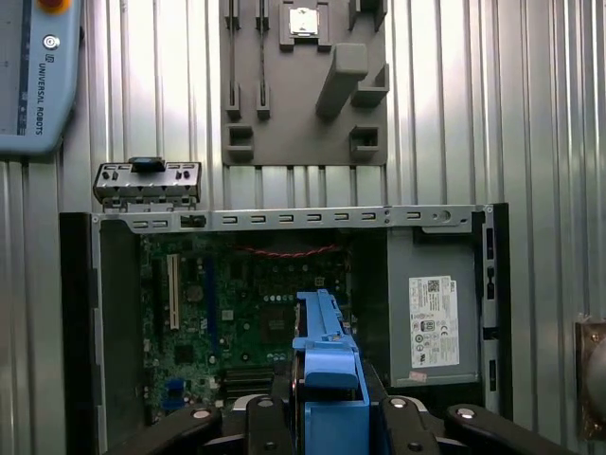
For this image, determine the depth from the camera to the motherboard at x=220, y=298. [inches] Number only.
17.5
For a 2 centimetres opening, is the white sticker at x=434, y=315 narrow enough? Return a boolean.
False
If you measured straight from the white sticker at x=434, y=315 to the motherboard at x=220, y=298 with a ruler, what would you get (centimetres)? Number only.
24.4
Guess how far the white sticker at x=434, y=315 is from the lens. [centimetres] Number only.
32.1
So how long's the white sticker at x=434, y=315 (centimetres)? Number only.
7.7
